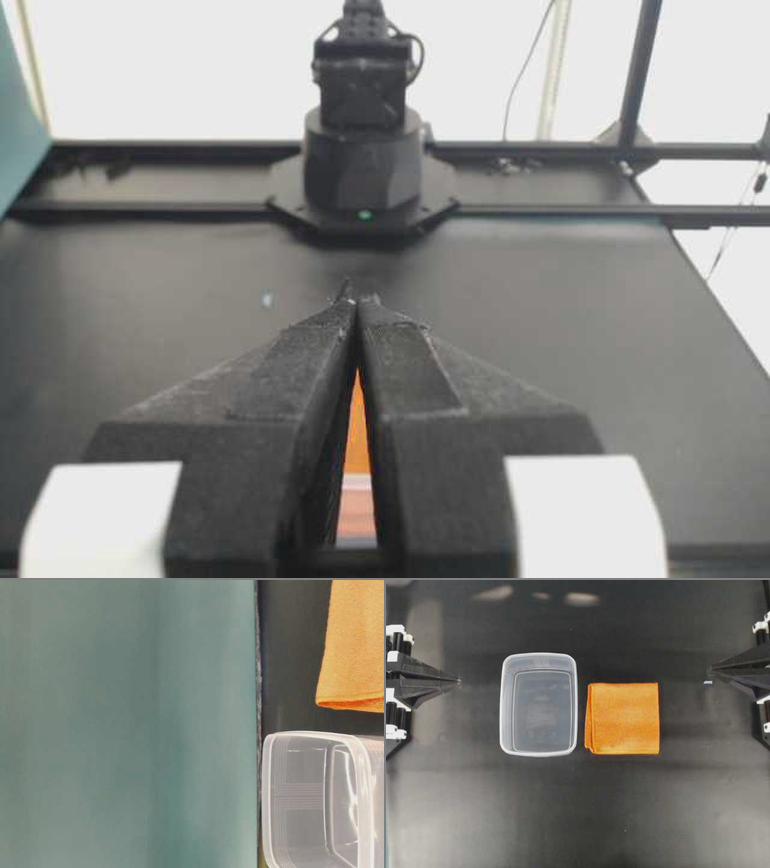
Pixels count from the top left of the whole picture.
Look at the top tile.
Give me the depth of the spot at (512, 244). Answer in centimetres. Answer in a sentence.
The z-distance from the camera to the spot at (512, 244) is 80 centimeters.

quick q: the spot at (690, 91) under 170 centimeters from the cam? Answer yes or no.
yes

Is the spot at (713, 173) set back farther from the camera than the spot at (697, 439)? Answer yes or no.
yes

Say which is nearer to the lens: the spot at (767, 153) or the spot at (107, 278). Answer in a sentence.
In this photo, of the spot at (767, 153) and the spot at (107, 278), the one closer to the camera is the spot at (107, 278).

